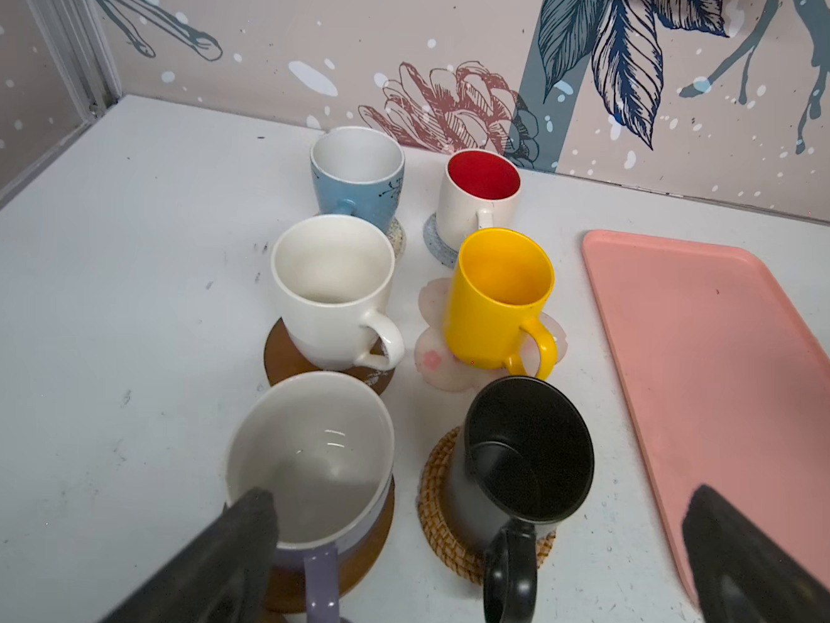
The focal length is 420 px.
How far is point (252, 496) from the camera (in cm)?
8.7
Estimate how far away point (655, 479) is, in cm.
34.9
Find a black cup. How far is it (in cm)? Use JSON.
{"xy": [519, 480], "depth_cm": 32.5}
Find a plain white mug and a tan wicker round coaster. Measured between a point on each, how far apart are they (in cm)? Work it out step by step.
Plain white mug: at (330, 258), depth ≈ 33.7 cm
Tan wicker round coaster: at (464, 561), depth ≈ 29.0 cm
Gap in the image plane ≈ 22.2 cm
Depth gap = 33.7 - 29.0 = 4.7 cm
Total distance = √(gap in the image plane² + depth gap²) = √(22.2² + 4.7²) = 22.7 cm
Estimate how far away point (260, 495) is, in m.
0.090
